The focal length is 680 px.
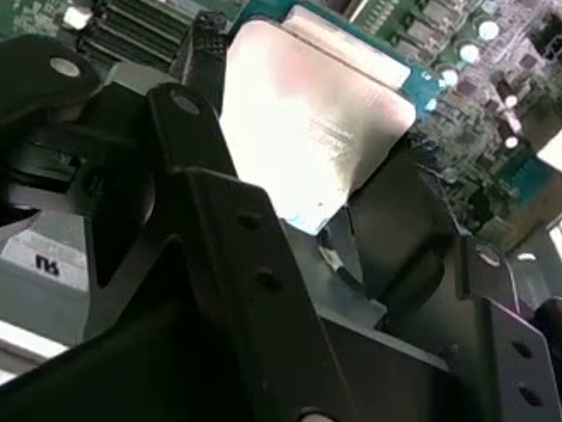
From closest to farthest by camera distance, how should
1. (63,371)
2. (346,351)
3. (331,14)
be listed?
(63,371)
(346,351)
(331,14)

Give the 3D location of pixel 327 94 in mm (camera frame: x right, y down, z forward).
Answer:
(10, -25, 142)

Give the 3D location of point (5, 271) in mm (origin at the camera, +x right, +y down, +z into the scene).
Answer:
(-87, 19, 212)

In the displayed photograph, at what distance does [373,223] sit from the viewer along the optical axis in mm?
149

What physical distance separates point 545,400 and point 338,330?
27mm

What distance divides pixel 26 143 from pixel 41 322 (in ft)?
0.379

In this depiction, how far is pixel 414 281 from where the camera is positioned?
0.418 feet

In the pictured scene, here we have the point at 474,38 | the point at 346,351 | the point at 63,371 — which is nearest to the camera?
the point at 63,371

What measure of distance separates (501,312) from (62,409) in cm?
6.5

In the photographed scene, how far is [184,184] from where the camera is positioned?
8.7 cm

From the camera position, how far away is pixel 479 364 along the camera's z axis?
0.293ft

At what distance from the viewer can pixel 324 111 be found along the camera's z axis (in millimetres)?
145

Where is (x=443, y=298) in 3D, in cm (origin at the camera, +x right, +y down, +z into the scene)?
(2.6, 1.4, 11.3)

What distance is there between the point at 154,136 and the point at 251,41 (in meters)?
0.045

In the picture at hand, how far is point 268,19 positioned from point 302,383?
85 mm

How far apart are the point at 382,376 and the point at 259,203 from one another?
2.7 cm

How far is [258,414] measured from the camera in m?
0.062

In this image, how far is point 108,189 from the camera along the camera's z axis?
0.347 feet

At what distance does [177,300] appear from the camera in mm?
80

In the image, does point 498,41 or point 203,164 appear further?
point 498,41

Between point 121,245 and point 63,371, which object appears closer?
point 63,371

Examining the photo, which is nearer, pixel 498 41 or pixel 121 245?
pixel 121 245

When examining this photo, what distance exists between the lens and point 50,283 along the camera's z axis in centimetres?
21.8
